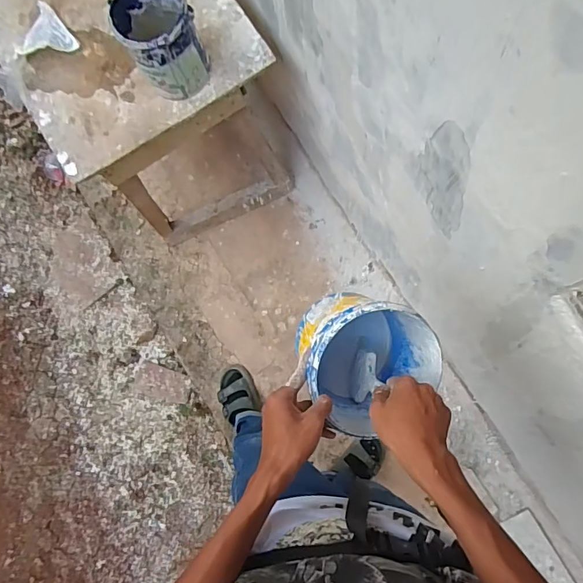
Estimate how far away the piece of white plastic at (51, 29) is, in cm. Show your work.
Endpoints: (16, 48), (79, 48)
Actual span ≈ 14.8 cm
Span in pixels = 79 - 16 = 63 px
Focal length ≈ 450 px
Depth = focal length * actual span / span in pixels = 450 * 14.8 / 63 = 105.7 cm
